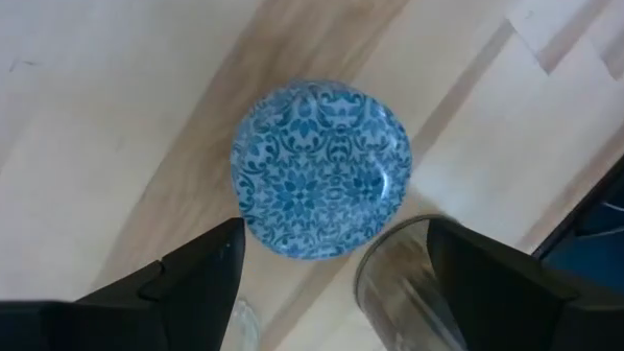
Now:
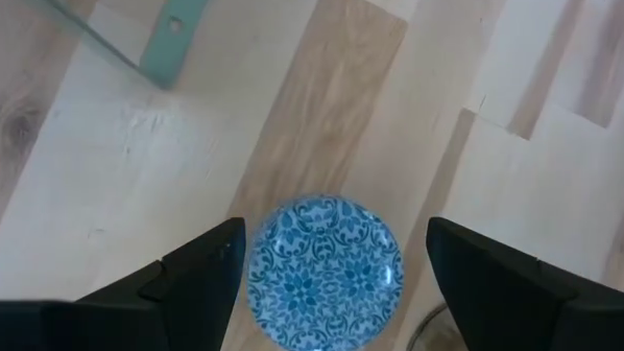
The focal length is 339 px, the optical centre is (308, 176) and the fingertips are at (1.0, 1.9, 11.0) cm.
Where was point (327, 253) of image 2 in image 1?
[342, 156]
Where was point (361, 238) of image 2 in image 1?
[381, 146]
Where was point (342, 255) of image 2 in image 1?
[357, 161]
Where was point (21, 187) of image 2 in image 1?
out of view
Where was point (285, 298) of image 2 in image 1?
[282, 197]
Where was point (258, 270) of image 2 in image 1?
[257, 160]
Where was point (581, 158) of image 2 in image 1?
[582, 106]
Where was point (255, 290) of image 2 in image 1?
[248, 183]
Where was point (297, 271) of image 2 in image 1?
[304, 170]
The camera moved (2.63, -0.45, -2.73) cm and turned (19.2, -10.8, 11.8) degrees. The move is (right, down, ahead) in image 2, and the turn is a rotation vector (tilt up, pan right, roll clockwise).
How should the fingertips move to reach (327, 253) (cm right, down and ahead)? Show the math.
Match in image 1: (342, 156)
Lens distortion: small
With the camera's turn undone = (342, 156) rotated by (-19.2, 10.8, -11.8) degrees = (418, 259)
Shift in x = 418 - 327 = 91 px
Pixels from centre = 418 - 308 = 110 px
Depth = (focal length · move right - pixels from centre · move ahead) / shift = (339 · 2.63 - 110 · (-2.73)) / 91 = (891.57 - (-300.3)) / 91 = 1191.87 / 91 = 13.1 cm
Right of the camera = (x - centre x) · depth / focal length = (327 - 308) · 13.1 / 339 = 0.7 cm
Down from the camera = (y - centre y) · depth / focal length = (253 - 176) · 13.1 / 339 = 3.0 cm
From the fingertips = (right, down, depth) - fingertips = (0.7, 3.0, 13.1) - (1.0, 1.9, 11.0) = (-0.3, 1.1, 2.1) cm
Between the fingers? no
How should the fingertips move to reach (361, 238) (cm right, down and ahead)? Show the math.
Match in image 1: (381, 146)
Lens distortion: small
With the camera's turn undone = (381, 146) rotated by (-19.2, 10.8, -11.8) degrees = (458, 240)
Shift in x = 458 - 361 = 97 px
Pixels from centre = 458 - 308 = 150 px
Depth = (focal length · move right - pixels from centre · move ahead) / shift = (339 · 2.63 - 150 · (-2.73)) / 97 = (891.57 - (-409.5)) / 97 = 1301.07 / 97 = 13.4 cm
Right of the camera = (x - centre x) · depth / focal length = (361 - 308) · 13.4 / 339 = 2.1 cm
Down from the camera = (y - centre y) · depth / focal length = (238 - 176) · 13.4 / 339 = 2.5 cm
From the fingertips = (right, down, depth) - fingertips = (2.1, 2.5, 13.4) - (1.0, 1.9, 11.0) = (1.1, 0.6, 2.4) cm
Between the fingers? no
